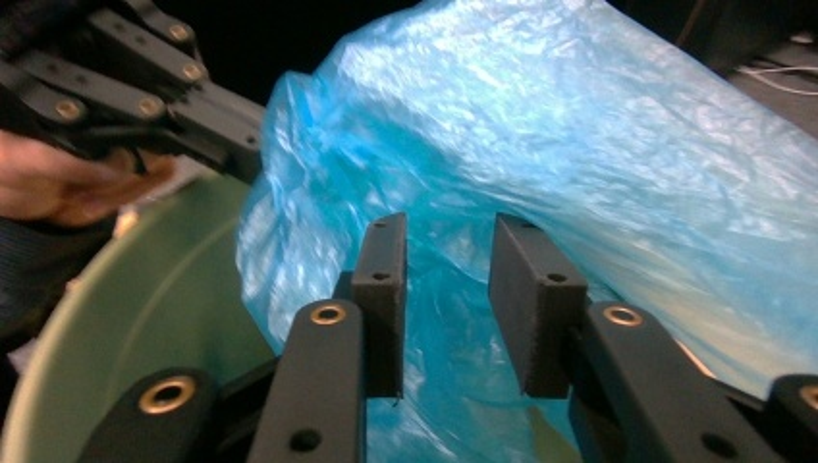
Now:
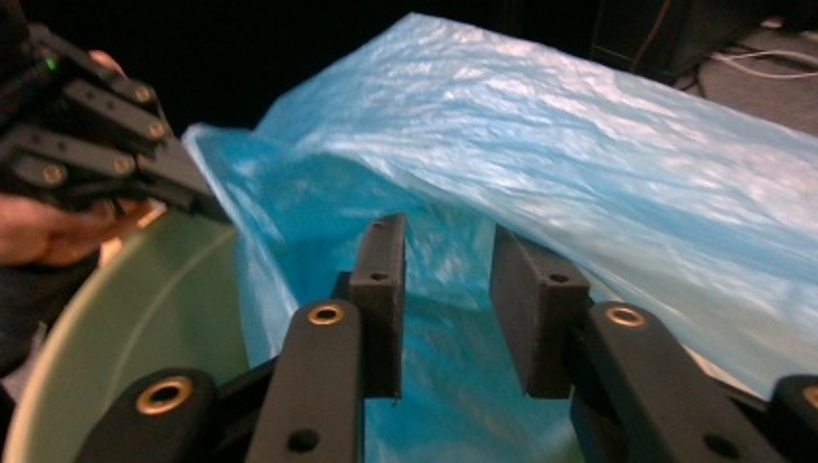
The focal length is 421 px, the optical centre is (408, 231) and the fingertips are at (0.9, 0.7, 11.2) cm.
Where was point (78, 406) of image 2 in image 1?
[77, 400]
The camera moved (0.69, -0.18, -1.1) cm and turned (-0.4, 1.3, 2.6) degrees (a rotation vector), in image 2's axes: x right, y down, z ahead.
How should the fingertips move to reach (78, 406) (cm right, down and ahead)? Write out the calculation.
Match in image 1: (77, 400)
Lens distortion: small
Corrected for the turn = (77, 400) rotated by (0.4, -1.3, -2.6) degrees = (70, 415)
Parallax in y = 415 - 406 = 9 px, too small to triangulate
Estimated depth ~ 16.4 cm
Right of the camera ~ -13.0 cm
Down from the camera ~ 6.9 cm
Offset = (right, down, depth) - fingertips = (-13.0, 6.9, 16.4) - (0.9, 0.7, 11.2) = (-13.9, 6.2, 5.2) cm
Would the fingertips close on that exact spot? no
